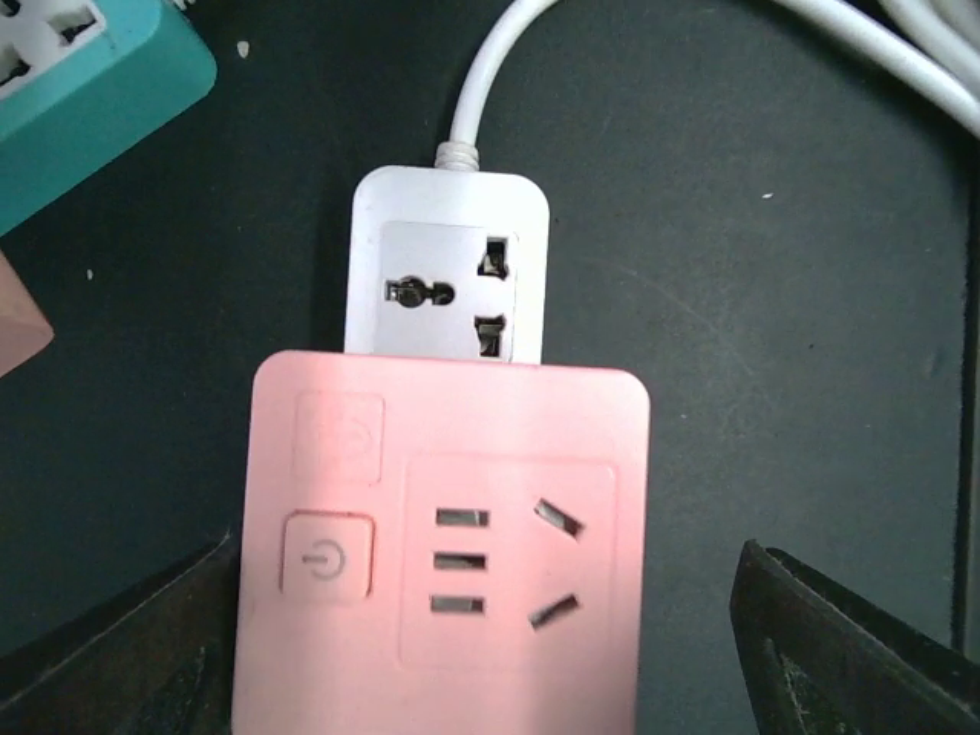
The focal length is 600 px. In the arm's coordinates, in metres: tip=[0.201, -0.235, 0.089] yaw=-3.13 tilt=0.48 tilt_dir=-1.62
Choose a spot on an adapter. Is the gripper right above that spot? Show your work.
Adapter: pixel (444, 547)
Where the gripper would land: (496, 579)
Gap right in the image: about -0.008 m
Gap up in the image: about 0.007 m
Image right, in the arm's axes = (cos(yaw), sin(yaw)) = (cos(-3.13), sin(-3.13)) = (-1.000, -0.012)
Image up, in the arm's axes = (-sin(yaw), cos(yaw)) = (0.012, -1.000)
Move = gap right * image right + gap up * image up = -0.008 * (-1.000, -0.012) + 0.007 * (0.012, -1.000) = (0.008, -0.007) m
Goal = tip + move = (0.201, -0.235) + (0.008, -0.007) = (0.209, -0.242) m
Length of the move = sqrt(0.008^2 + (-0.007)^2) = 0.011 m
Lined up (within 0.02 m)? 0.011 < 0.02, so yes
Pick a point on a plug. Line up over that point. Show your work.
Plug: pixel (447, 244)
Where the gripper would land: (496, 579)
Gap right in the image: about -0.011 m
Gap up in the image: about 0.066 m
Image right, in the arm's axes = (cos(yaw), sin(yaw)) = (cos(-3.13), sin(-3.13)) = (-1.000, -0.012)
Image up, in the arm's axes = (-sin(yaw), cos(yaw)) = (0.012, -1.000)
Move = gap right * image right + gap up * image up = -0.011 * (-1.000, -0.012) + 0.066 * (0.012, -1.000) = (0.012, -0.066) m
Goal = tip + move = (0.201, -0.235) + (0.012, -0.066) = (0.213, -0.301) m
Length of the move = sqrt(0.012^2 + (-0.066)^2) = 0.067 m
Lined up to begin with (within 0.02 m)? 0.067 >= 0.02, so no
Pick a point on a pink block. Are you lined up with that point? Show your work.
Pink block: pixel (25, 329)
Where the gripper would land: (496, 579)
Gap right in the image: about -0.099 m
Gap up in the image: about 0.042 m
Image right, in the arm's axes = (cos(yaw), sin(yaw)) = (cos(-3.13), sin(-3.13)) = (-1.000, -0.012)
Image up, in the arm's axes = (-sin(yaw), cos(yaw)) = (0.012, -1.000)
Move = gap right * image right + gap up * image up = -0.099 * (-1.000, -0.012) + 0.042 * (0.012, -1.000) = (0.100, -0.041) m
Goal = tip + move = (0.201, -0.235) + (0.100, -0.041) = (0.301, -0.276) m
Length of the move = sqrt(0.100^2 + (-0.041)^2) = 0.108 m
Lined up (within 0.02 m)? 0.108 >= 0.02, so no
